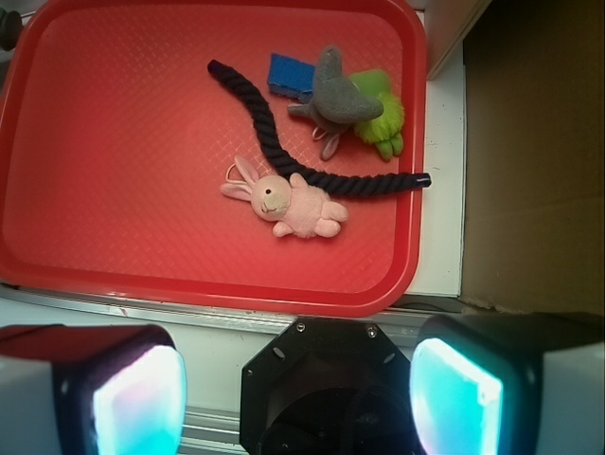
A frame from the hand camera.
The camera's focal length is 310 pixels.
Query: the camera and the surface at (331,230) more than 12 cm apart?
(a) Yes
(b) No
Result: a
